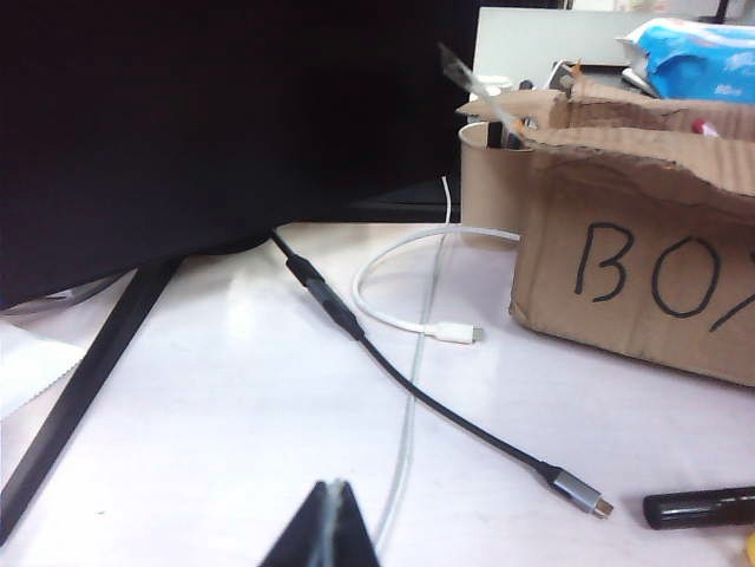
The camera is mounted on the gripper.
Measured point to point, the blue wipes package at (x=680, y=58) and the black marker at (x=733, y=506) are 0.33 m apart.
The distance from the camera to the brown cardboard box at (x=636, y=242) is 0.29 m.
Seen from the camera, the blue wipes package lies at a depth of 0.41 m.
